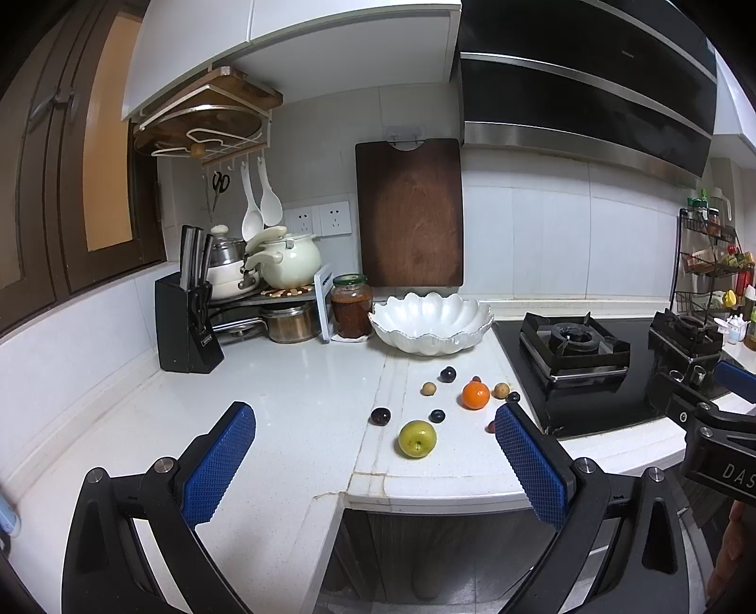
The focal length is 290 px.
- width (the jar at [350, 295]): 0.09 m
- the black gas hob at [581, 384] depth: 0.42 m
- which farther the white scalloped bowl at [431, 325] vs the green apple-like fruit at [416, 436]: The white scalloped bowl
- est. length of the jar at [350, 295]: 0.15 m
